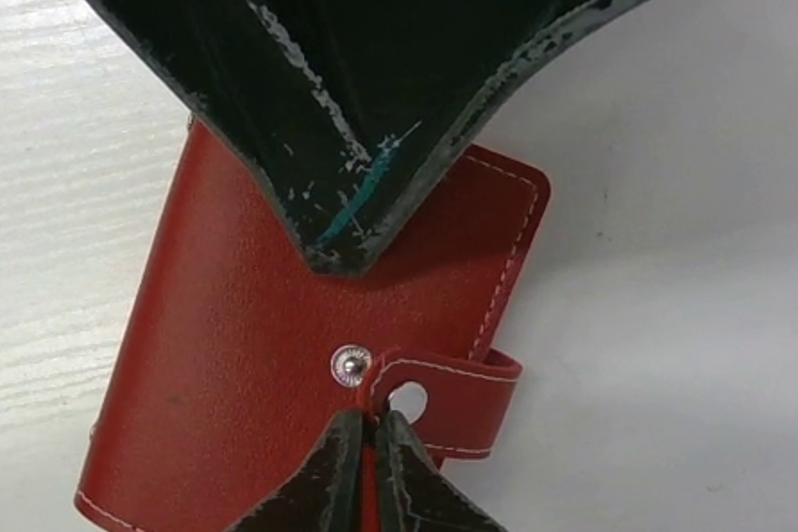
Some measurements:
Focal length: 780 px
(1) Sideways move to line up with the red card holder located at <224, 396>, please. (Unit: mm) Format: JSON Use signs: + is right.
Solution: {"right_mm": -30}
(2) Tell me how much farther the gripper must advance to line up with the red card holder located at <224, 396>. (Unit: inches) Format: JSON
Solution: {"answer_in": 0.4}
